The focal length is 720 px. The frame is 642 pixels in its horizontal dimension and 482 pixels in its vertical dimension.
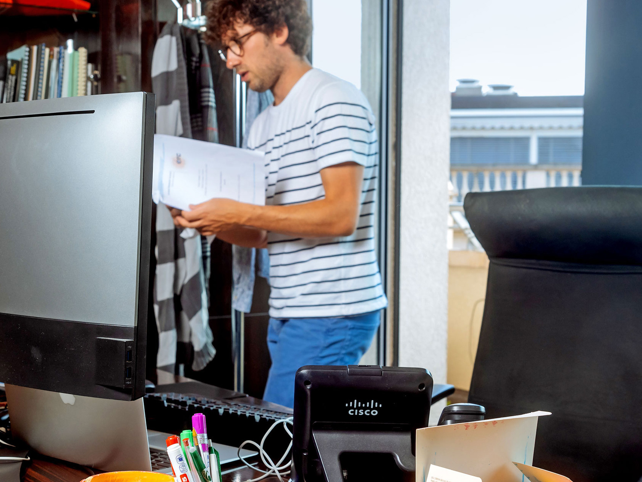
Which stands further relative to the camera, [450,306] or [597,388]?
[450,306]

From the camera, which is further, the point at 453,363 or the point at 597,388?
the point at 453,363

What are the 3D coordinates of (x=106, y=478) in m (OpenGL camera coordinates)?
(-0.23, -0.26, -0.76)

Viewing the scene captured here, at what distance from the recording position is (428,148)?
2.85 meters

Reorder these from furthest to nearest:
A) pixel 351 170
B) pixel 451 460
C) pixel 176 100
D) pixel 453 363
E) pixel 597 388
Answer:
pixel 453 363, pixel 176 100, pixel 351 170, pixel 597 388, pixel 451 460

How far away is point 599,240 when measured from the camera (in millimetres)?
1387

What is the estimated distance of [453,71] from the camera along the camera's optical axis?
2.89 meters

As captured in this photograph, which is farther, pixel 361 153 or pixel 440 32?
pixel 440 32

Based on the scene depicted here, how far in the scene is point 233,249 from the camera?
2.49 meters

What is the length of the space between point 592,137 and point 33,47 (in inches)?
71.6

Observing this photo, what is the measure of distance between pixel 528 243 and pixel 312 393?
79 centimetres

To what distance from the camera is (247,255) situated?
7.69 feet

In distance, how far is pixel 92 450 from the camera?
2.98 feet

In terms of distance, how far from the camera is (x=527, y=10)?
2647 millimetres

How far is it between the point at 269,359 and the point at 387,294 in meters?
0.55

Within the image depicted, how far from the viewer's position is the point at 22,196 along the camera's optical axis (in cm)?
79

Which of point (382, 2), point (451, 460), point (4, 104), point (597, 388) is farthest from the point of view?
point (382, 2)

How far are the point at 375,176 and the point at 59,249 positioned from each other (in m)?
1.11

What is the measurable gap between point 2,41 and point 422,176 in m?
1.62

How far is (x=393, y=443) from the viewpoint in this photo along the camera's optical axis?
2.71ft

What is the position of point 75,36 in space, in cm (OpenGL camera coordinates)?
(-88, 73, -255)

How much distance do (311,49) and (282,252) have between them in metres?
1.45

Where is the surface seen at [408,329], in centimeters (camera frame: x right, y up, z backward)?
(35, -36, -293)
